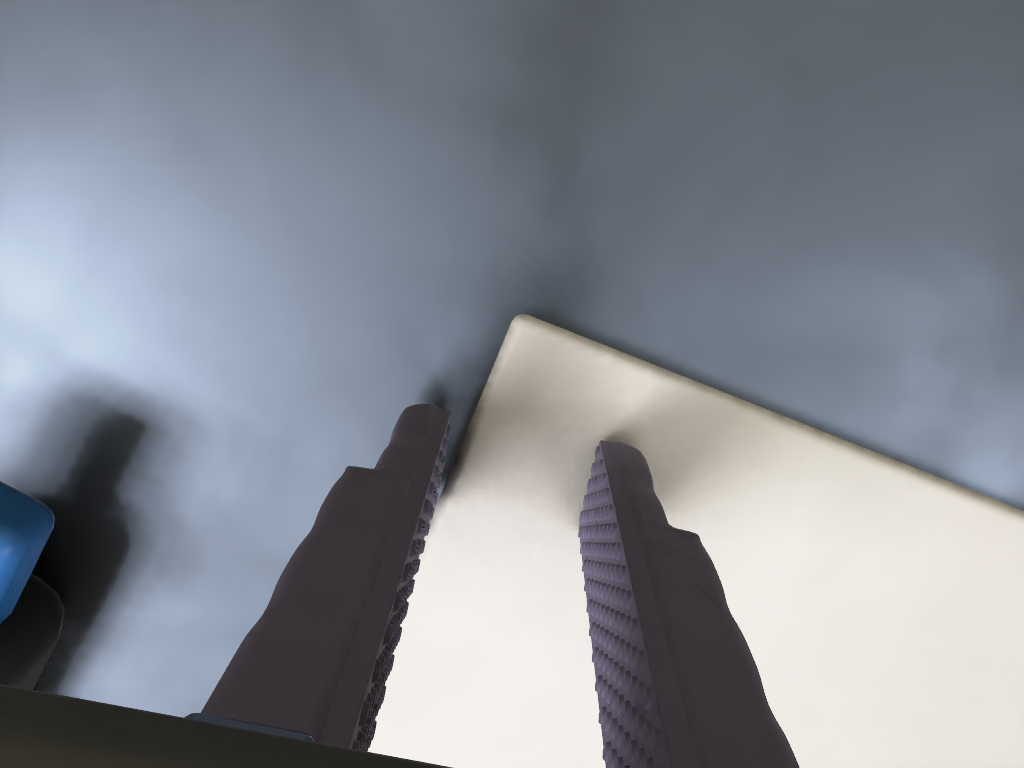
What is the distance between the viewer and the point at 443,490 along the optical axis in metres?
0.210

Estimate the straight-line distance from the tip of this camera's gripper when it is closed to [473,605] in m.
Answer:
0.038

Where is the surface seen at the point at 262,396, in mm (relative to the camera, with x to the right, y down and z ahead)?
(-60, 3, 207)

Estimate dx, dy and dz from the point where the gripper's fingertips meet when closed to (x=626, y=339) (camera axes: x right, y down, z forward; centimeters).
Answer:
(2.6, -3.1, -0.3)

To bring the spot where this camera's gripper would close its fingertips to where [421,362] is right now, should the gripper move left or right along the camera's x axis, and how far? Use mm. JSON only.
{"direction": "left", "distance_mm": 23}

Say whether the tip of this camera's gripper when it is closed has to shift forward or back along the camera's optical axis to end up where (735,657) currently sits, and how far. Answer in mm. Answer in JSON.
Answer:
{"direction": "back", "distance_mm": 86}

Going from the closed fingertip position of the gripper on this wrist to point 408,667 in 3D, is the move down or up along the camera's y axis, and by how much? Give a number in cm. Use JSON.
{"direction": "down", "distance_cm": 5.2}

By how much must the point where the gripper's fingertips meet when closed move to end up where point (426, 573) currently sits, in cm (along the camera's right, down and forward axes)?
(-2.2, 2.6, 0.6)

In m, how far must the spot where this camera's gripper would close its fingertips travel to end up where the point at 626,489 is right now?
0.038

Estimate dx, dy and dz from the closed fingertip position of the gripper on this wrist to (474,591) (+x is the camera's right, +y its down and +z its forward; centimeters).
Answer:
(-1.0, 3.1, 0.8)

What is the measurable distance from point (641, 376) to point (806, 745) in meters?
0.112

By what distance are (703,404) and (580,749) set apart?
9.9 centimetres

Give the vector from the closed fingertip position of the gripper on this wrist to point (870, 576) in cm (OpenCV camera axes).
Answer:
(8.9, 2.7, 0.8)

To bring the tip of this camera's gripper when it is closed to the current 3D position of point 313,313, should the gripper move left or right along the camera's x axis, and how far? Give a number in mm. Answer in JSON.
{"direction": "left", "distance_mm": 47}

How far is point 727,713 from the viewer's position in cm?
10.8

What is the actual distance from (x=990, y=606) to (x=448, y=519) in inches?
5.46

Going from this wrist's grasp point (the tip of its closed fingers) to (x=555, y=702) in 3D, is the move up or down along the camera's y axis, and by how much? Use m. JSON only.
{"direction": "down", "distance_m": 0.062}

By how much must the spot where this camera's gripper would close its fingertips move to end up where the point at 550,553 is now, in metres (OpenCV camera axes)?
(0.009, 0.021, 0.005)

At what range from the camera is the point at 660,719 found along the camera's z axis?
10.6 centimetres

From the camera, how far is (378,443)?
8.29 inches
